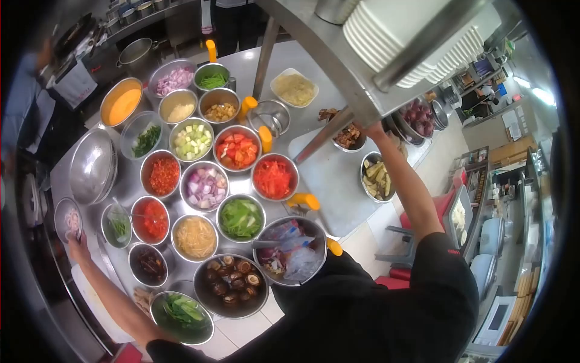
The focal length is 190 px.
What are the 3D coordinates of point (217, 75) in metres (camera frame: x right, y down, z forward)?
(-0.227, -0.340, 0.553)

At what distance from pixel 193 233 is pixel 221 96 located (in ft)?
1.419

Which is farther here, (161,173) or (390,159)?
(161,173)

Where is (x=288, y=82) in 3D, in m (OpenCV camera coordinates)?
(0.021, -0.303, 0.570)

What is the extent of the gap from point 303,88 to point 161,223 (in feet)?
1.983

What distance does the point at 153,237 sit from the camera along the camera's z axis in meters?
0.405

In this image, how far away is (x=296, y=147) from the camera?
561 mm

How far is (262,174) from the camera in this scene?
1.680 ft

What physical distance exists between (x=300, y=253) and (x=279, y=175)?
224 millimetres

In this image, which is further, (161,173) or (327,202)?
(327,202)

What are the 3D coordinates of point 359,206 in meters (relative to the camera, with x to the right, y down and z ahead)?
(0.257, 0.112, 0.574)

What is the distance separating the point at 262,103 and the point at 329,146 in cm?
26.2

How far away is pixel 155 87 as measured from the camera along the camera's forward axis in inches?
18.54

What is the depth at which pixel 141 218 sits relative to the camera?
15.96 inches

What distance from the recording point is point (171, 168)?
46.0cm

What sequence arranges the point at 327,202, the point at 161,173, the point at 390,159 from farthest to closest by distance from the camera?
the point at 327,202 → the point at 161,173 → the point at 390,159

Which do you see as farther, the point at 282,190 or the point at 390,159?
the point at 282,190

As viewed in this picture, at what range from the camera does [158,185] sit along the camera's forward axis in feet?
1.416

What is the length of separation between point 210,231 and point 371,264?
165.0 cm

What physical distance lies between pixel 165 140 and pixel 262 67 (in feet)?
1.111

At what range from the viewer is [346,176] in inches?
22.85

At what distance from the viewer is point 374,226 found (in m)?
1.533

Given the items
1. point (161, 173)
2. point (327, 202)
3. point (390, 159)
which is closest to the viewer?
point (390, 159)
